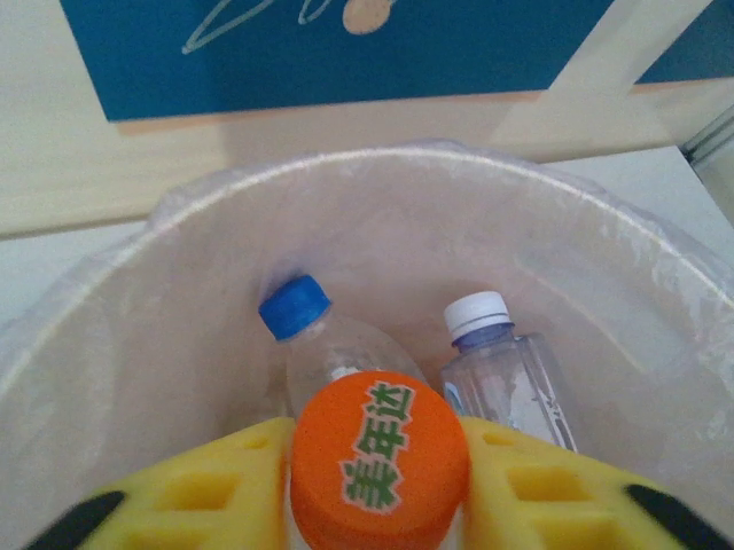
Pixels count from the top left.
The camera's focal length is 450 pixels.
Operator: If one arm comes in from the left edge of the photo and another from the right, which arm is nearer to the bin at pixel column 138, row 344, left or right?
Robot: left
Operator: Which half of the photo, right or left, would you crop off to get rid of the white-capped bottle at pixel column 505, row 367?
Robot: right
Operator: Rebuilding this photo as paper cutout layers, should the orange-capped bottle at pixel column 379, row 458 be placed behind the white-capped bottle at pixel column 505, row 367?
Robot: no
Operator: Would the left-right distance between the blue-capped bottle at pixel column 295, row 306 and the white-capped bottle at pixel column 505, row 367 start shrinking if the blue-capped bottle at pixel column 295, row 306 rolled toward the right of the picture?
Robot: yes
